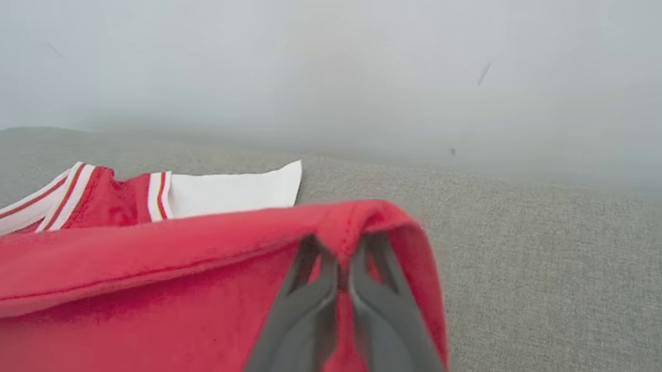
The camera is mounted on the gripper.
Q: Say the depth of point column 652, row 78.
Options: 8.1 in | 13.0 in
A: 13.0 in
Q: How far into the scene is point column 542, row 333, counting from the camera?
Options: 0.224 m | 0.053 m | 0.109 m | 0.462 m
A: 0.224 m
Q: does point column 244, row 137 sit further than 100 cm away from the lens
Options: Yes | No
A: No
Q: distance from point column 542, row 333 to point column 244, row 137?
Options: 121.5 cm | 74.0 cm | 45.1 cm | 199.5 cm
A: 45.1 cm
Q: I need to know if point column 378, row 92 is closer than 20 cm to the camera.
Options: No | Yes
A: No
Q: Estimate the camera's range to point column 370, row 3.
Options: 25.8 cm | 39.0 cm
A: 39.0 cm
